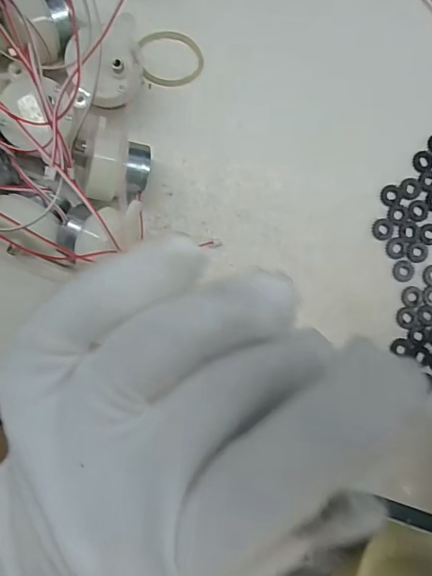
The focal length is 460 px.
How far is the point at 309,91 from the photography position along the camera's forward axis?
0.229 meters

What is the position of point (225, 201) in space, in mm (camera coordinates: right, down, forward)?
(5, -43, 227)

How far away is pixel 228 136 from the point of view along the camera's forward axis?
0.741 feet

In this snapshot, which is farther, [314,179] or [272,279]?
[314,179]

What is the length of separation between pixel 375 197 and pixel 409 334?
0.070 m

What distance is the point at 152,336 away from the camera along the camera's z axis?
0.125 metres

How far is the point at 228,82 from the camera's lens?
225 mm

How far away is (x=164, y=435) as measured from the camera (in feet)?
0.390

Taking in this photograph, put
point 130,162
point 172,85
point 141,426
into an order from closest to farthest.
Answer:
point 141,426 < point 130,162 < point 172,85

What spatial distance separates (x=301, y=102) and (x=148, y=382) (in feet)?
0.552

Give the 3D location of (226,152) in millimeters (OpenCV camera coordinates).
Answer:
(5, -67, 226)

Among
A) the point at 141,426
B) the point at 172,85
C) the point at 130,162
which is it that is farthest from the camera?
the point at 172,85

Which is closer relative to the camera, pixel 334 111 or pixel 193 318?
pixel 193 318

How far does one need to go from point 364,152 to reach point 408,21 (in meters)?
0.069

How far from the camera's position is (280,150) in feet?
0.747

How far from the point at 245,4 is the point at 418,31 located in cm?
8.8

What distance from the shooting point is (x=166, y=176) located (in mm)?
223

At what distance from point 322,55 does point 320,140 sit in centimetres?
4.3

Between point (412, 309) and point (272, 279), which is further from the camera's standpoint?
point (412, 309)

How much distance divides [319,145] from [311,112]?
0.055 ft

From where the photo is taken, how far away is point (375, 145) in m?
0.229

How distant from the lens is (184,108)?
22.4cm

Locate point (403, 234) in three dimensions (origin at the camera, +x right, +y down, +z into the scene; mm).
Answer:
(93, -27, 231)
